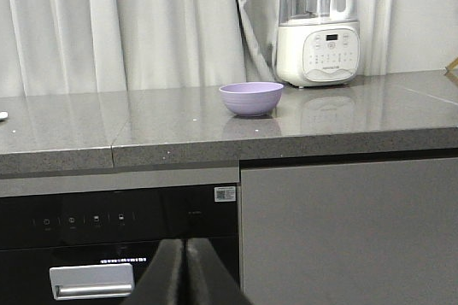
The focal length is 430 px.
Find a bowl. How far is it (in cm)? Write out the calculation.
Location: (246, 98)
Endpoints: (222, 99), (278, 99)
Size in pixels = 278 − 222 = 56 px
True size ≈ 11.4 cm
Distance = focal length × true size ÷ size in pixels = 430 × 11.4 ÷ 56 = 87.5 cm
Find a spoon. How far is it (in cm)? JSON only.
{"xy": [2, 115], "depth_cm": 102.9}
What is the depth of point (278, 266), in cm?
84.9
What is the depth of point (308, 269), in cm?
85.1
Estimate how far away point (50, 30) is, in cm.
132.7
